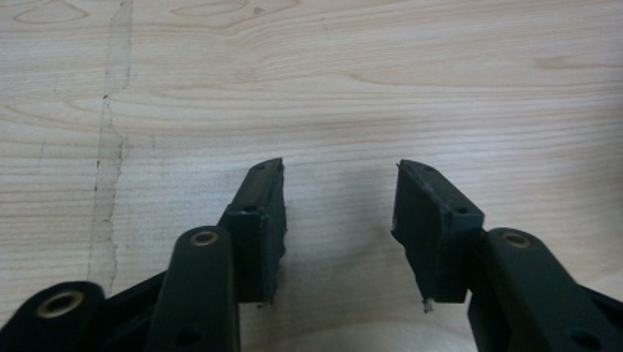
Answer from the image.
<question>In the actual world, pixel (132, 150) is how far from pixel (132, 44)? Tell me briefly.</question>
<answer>2.2 inches</answer>
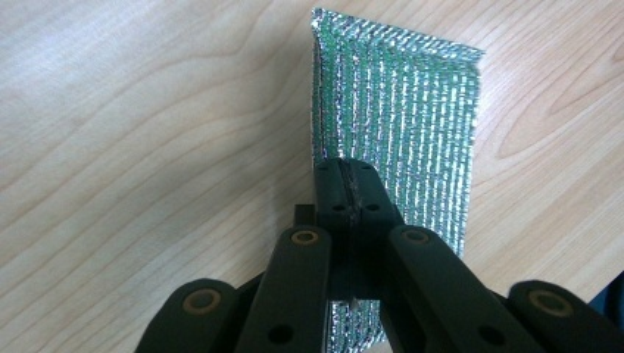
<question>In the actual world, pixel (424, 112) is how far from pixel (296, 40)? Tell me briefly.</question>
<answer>2.5 inches</answer>
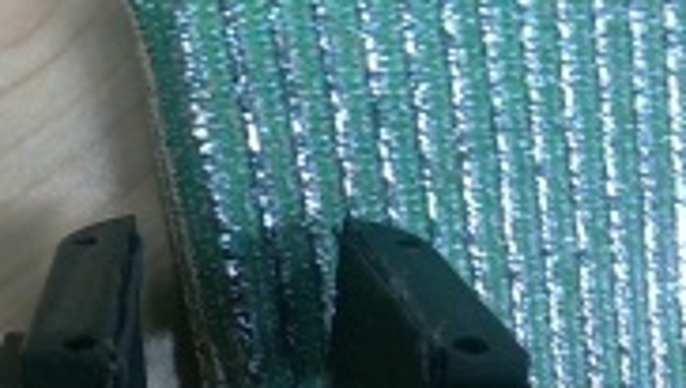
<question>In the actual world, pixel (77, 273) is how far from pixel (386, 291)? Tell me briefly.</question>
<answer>1.3 inches</answer>
